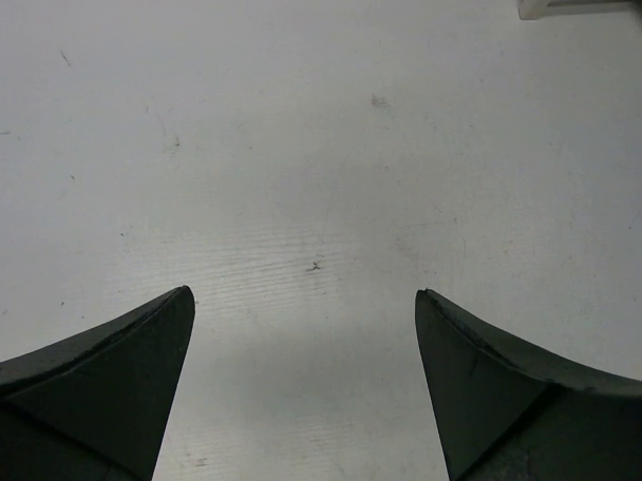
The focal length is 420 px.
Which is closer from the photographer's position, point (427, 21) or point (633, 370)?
point (633, 370)

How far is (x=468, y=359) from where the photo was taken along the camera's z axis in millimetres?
97

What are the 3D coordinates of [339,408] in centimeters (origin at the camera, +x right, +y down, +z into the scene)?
(1.6, 14.3, 35.0)

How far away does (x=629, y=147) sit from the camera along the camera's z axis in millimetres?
414

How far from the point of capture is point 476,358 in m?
0.092

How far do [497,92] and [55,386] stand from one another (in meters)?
0.443

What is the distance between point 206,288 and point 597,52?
1.503 feet

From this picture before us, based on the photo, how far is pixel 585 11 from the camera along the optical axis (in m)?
0.437

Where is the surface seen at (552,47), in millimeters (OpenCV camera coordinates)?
(239, -198, 427)

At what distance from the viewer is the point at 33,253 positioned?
352 millimetres

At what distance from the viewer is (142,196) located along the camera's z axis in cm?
36.8

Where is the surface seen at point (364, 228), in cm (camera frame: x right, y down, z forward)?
(4.0, -1.1, 37.9)

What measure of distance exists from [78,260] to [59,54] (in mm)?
196

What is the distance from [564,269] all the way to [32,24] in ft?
1.802

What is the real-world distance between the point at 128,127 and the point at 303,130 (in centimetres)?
16.0

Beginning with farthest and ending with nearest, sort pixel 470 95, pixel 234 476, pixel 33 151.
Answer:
pixel 470 95
pixel 33 151
pixel 234 476

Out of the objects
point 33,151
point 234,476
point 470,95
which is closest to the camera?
point 234,476

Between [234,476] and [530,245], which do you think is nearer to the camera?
[234,476]

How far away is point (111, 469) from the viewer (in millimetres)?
91

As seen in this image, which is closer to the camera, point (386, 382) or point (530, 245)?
point (386, 382)

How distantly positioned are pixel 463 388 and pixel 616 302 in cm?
37.4

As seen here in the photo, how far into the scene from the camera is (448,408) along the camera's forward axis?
0.366ft

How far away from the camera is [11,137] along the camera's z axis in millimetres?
368
